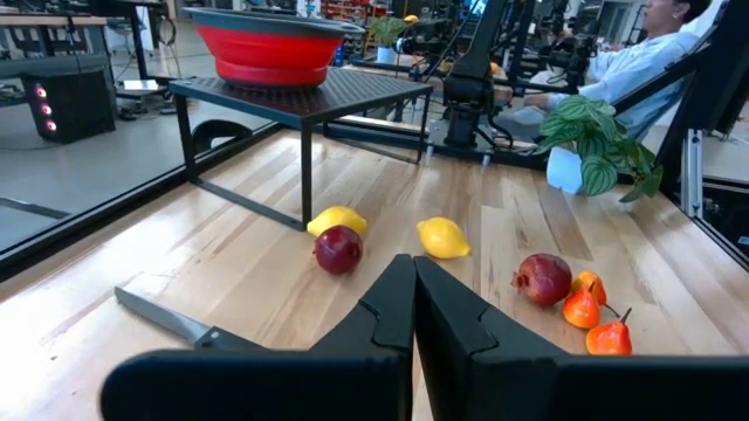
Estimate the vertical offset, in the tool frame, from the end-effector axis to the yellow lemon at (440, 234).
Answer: 107 mm down
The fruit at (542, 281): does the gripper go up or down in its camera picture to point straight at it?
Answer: Down
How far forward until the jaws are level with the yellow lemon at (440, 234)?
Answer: 285 mm
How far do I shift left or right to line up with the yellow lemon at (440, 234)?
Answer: 58 mm to the right
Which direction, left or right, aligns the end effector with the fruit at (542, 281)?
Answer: Right
